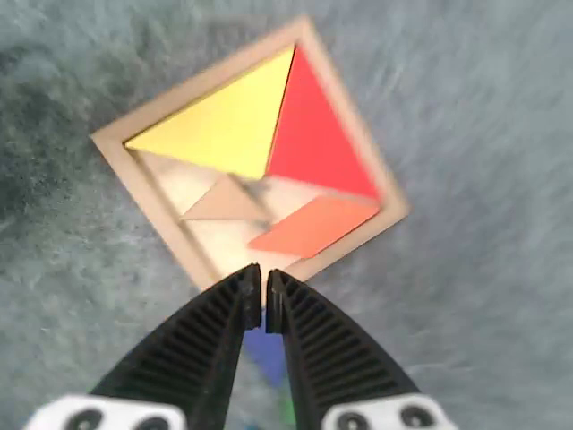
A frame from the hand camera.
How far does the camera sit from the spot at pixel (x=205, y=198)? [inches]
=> 8.4
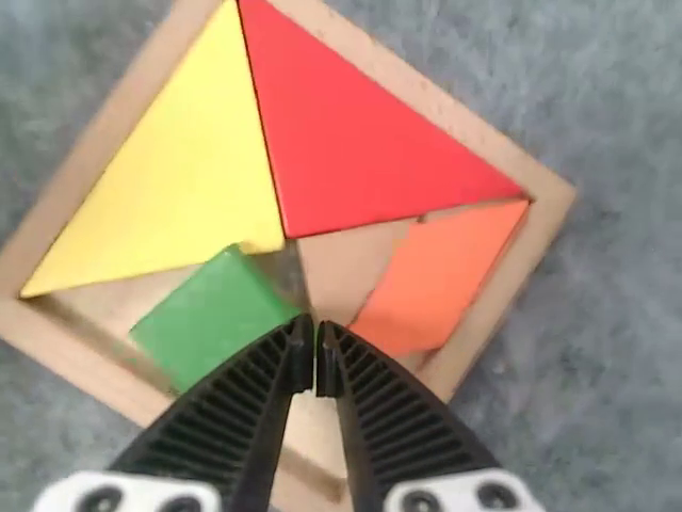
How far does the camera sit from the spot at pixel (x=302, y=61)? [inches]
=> 5.2
